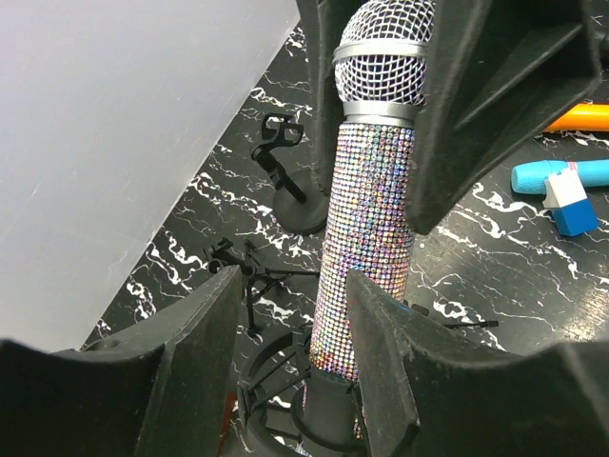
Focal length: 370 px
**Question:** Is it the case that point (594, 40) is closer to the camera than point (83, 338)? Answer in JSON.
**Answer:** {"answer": true}

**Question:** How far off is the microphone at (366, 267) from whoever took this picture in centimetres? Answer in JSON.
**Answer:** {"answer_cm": 14.8}

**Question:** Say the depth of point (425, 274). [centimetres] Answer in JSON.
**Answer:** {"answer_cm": 53.9}

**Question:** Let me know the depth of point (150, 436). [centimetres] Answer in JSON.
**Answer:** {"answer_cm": 6.5}

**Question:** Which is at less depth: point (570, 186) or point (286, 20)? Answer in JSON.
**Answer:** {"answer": "point (570, 186)"}

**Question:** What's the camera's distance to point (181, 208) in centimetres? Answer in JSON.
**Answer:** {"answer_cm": 73.1}

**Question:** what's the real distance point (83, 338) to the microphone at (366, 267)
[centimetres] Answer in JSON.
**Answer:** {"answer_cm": 74.1}

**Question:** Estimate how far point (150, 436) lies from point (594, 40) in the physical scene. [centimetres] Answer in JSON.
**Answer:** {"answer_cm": 16.6}

